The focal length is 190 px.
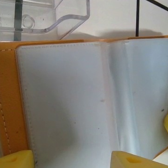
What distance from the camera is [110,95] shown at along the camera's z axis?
0.394 feet

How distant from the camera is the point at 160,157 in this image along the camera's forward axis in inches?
6.89

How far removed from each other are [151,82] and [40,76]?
0.09 meters

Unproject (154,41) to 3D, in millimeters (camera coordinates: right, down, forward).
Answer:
(53, -32, 144)

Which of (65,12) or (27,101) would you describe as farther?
(65,12)

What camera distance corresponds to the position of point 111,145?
120 mm

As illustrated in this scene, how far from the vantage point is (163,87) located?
0.503 feet

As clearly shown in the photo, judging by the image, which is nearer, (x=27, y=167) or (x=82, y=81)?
(x=27, y=167)

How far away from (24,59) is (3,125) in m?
0.03

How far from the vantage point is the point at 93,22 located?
5.12 inches

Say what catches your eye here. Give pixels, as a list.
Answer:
- clear plastic tray (70, 18)

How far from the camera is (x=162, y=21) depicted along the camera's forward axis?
0.595ft

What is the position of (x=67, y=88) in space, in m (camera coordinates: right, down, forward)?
(-0.009, 0.002, 0.100)

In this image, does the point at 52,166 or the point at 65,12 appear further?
the point at 65,12

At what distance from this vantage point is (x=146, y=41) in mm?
138

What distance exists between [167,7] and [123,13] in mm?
67

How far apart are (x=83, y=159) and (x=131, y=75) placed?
6.4 centimetres

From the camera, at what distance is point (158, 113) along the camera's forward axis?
15.2 cm
